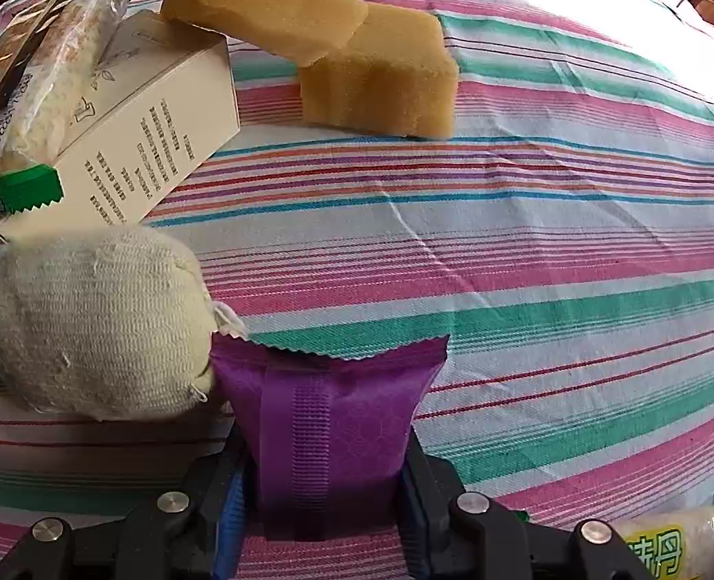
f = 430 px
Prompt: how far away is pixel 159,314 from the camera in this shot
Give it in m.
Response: 0.088

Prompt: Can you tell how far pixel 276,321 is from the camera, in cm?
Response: 13.3

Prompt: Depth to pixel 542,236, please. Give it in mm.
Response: 156

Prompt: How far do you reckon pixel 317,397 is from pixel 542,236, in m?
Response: 0.115

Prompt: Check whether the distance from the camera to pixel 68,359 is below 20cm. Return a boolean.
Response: true

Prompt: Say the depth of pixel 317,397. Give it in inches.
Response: 3.5

